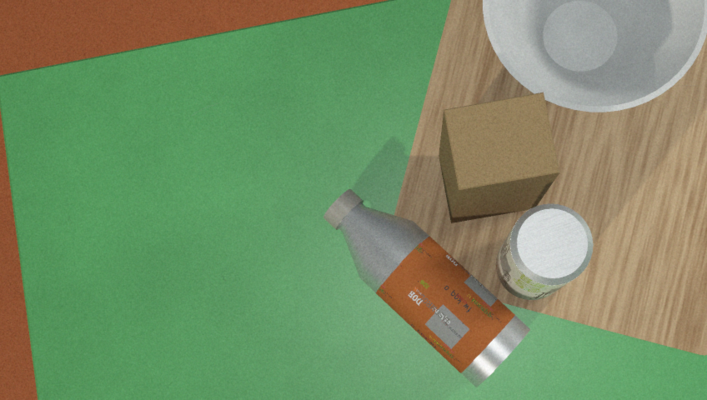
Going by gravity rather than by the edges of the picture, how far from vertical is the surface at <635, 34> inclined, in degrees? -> approximately 33°
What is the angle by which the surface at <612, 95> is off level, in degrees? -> approximately 58°
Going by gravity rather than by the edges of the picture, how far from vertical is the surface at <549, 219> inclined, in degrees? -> approximately 90°
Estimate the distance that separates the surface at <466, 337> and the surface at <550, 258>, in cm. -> approximately 10 centimeters
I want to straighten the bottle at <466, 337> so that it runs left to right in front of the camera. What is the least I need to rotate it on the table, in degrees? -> approximately 44°
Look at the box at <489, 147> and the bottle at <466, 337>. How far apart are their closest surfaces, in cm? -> approximately 2 centimeters
